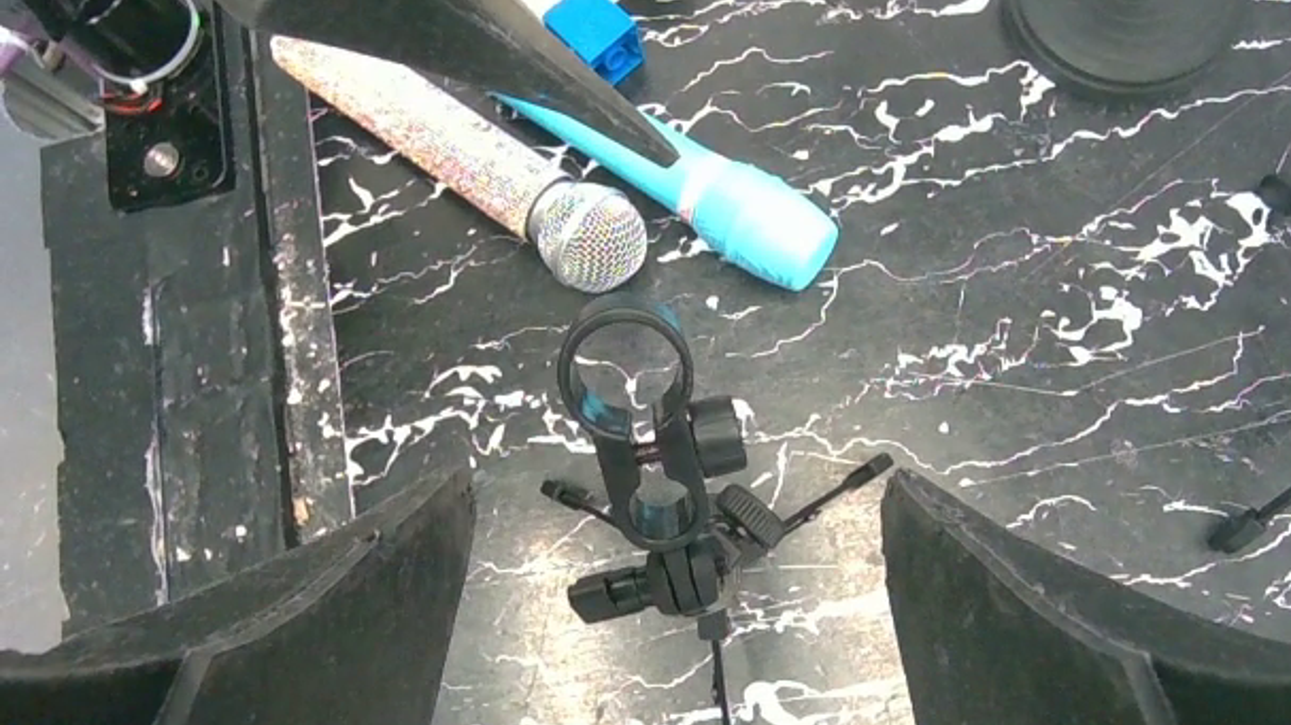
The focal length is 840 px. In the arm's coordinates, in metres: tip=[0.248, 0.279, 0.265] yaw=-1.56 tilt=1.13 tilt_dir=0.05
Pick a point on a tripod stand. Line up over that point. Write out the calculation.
Tripod stand: at (702, 538)
Going straight down, the gripper lands at: (690, 511)
Offset right in the image ~ 0.003 m
Offset up in the image ~ -0.006 m
Image right, in the arm's axes = (cos(yaw), sin(yaw)) = (cos(-1.56), sin(-1.56)) = (0.011, -1.000)
Image up, in the arm's axes = (-sin(yaw), cos(yaw)) = (1.000, 0.011)
Move = offset right * image right + offset up * image up = 0.003 * (0.011, -1.000) + (-0.006) * (1.000, 0.011) = (-0.006, -0.003) m
New position = tip + move = (0.248, 0.279) + (-0.006, -0.003) = (0.242, 0.276) m
Length of the move = sqrt((-0.006)**2 + (-0.003)**2) = 0.007 m
Lined up to begin with (within 0.02 m)? 0.007 < 0.02, so yes
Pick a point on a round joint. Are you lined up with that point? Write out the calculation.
Round joint: at (715, 424)
Going straight down, the gripper lands at: (690, 511)
Offset right in the image ~ 0.006 m
Offset up in the image ~ 0.018 m
Image right, in the arm's axes = (cos(yaw), sin(yaw)) = (cos(-1.56), sin(-1.56)) = (0.011, -1.000)
Image up, in the arm's axes = (-sin(yaw), cos(yaw)) = (1.000, 0.011)
Move = offset right * image right + offset up * image up = 0.006 * (0.011, -1.000) + 0.018 * (1.000, 0.011) = (0.018, -0.006) m
New position = tip + move = (0.248, 0.279) + (0.018, -0.006) = (0.266, 0.273) m
Length of the move = sqrt(0.018**2 + (-0.006)**2) = 0.019 m
Lined up (within 0.02 m)? 0.019 < 0.02, so yes
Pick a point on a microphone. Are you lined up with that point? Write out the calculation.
Microphone: at (583, 226)
Going straight down, the gripper lands at: (690, 511)
Offset right in the image ~ -0.060 m
Offset up in the image ~ 0.145 m
Image right, in the arm's axes = (cos(yaw), sin(yaw)) = (cos(-1.56), sin(-1.56)) = (0.011, -1.000)
Image up, in the arm's axes = (-sin(yaw), cos(yaw)) = (1.000, 0.011)
Move = offset right * image right + offset up * image up = -0.060 * (0.011, -1.000) + 0.145 * (1.000, 0.011) = (0.144, 0.062) m
New position = tip + move = (0.248, 0.279) + (0.144, 0.062) = (0.392, 0.341) m
Length of the move = sqrt(0.144**2 + 0.062**2) = 0.157 m
Lined up (within 0.02 m)? 0.157 >= 0.02, so no
